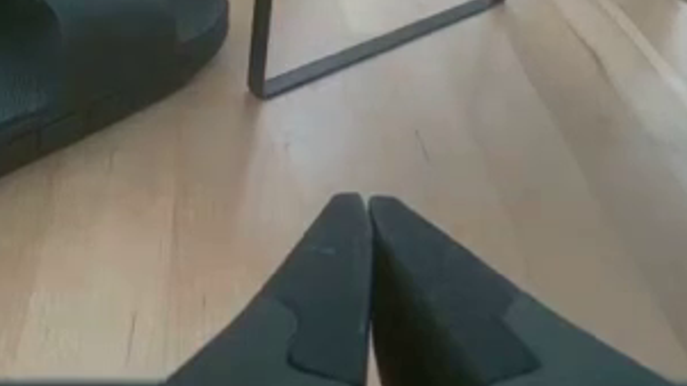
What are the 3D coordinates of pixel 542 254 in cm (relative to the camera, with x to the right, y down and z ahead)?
(8.0, 2.4, 31.1)

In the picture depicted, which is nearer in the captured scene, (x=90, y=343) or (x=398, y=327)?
(x=398, y=327)

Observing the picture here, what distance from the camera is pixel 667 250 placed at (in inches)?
12.74

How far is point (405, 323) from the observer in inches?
3.26

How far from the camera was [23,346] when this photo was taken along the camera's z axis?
241 millimetres

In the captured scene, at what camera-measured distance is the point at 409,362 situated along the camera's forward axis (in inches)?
3.23

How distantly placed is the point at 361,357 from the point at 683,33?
1.567 ft

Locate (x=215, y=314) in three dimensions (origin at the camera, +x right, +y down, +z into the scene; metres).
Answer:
(-0.045, 0.042, 0.263)

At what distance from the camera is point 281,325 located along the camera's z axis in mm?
68

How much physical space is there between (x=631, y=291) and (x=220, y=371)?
27.4 centimetres

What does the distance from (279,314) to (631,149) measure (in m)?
0.341

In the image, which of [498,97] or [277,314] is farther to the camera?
[498,97]

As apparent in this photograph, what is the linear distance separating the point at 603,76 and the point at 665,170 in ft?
0.256

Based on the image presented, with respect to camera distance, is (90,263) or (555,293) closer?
(90,263)

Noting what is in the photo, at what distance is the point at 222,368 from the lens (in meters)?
0.060

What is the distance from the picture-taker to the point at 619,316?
0.958 ft

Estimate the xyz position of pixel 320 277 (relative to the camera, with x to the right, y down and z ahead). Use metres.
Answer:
(-0.002, 0.009, 0.078)

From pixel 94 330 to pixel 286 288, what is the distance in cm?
19.5

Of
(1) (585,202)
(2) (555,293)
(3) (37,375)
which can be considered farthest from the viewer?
(1) (585,202)

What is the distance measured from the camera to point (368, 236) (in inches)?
3.55

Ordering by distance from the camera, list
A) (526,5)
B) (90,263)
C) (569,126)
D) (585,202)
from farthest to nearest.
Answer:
(526,5)
(569,126)
(585,202)
(90,263)

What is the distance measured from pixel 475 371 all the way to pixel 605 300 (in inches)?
9.94

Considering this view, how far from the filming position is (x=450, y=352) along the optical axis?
6.8 centimetres
